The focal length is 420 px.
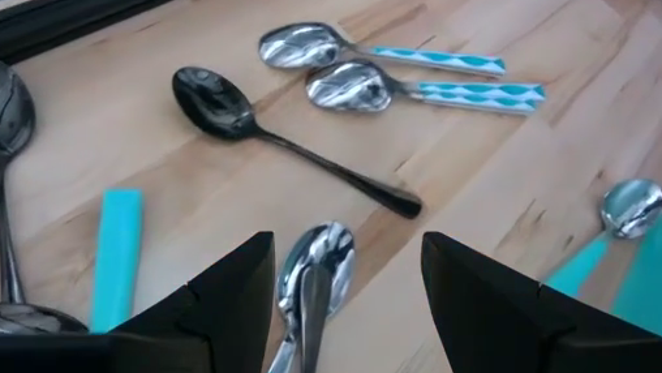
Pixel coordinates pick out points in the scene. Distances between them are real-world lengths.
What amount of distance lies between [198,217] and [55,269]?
0.072 metres

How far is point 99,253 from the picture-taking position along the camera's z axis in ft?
0.642

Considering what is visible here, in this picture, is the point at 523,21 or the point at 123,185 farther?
the point at 523,21

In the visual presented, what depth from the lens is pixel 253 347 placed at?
0.271 feet

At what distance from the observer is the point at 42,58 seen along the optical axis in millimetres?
234

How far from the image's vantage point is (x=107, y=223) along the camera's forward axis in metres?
0.201

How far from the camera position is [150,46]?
0.261m

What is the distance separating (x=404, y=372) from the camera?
0.763 ft

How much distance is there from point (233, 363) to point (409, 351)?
18.8 centimetres

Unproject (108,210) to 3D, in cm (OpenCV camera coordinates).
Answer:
(-11.0, 1.2, 20.3)

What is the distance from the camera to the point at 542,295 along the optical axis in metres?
0.072

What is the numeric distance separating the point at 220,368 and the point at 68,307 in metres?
0.170

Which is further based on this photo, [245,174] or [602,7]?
[602,7]

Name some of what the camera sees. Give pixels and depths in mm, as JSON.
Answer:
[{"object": "black spoon", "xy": [220, 106], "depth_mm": 241}, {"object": "loose turquoise handle", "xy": [117, 252], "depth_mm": 197}, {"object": "shiny all-silver spoon", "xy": [319, 266], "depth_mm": 224}]

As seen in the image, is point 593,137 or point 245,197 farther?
point 593,137

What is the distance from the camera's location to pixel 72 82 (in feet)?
0.770

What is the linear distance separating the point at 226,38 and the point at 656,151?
0.378m

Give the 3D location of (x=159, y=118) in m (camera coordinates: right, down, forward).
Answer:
(-0.102, -0.041, 0.244)
